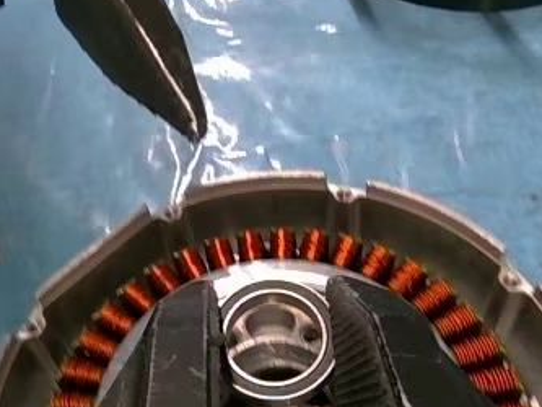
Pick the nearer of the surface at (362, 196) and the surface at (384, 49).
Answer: surface at (362, 196)
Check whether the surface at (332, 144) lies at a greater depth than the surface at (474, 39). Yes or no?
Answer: No
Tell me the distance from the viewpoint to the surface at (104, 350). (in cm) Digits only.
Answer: 11.6
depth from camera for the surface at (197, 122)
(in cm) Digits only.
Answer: 12.0
